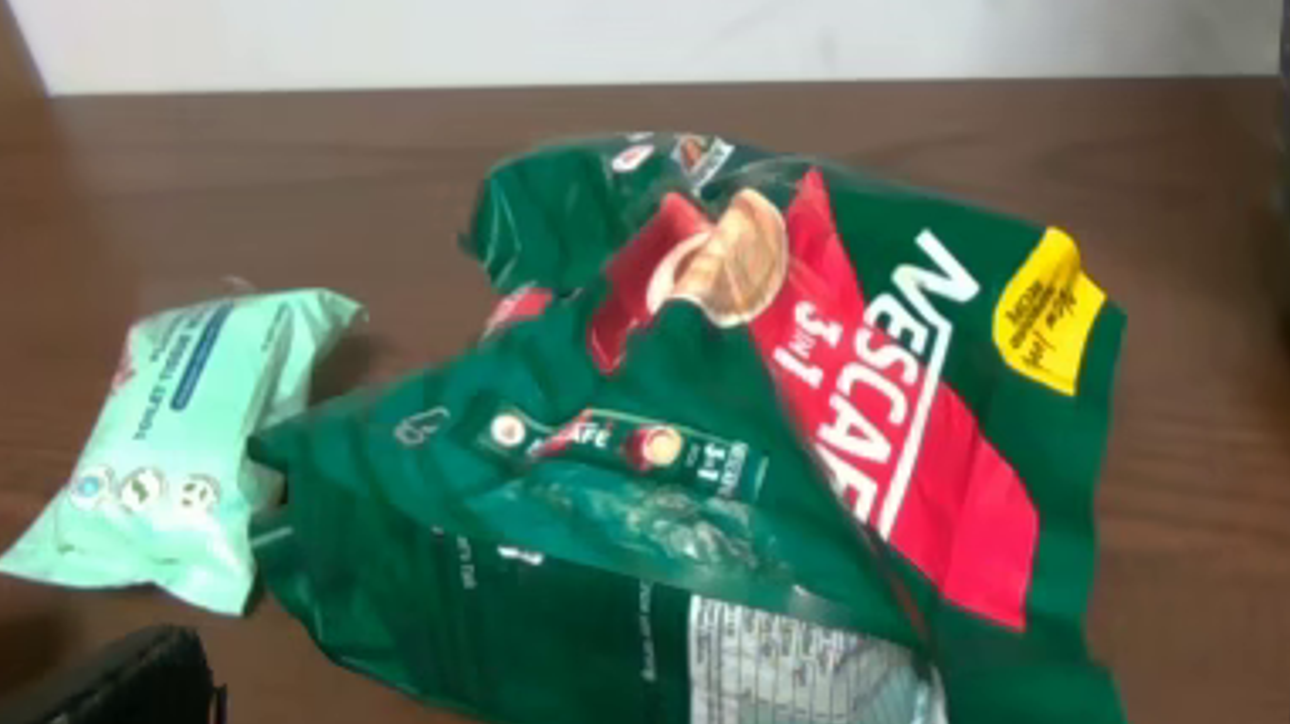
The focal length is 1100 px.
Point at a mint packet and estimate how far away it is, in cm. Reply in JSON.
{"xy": [143, 522], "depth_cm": 32.6}
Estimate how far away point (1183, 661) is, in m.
0.288
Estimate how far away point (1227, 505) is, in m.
0.333
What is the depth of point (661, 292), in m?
0.285
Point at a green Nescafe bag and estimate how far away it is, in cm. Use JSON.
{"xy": [692, 536], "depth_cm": 23.3}
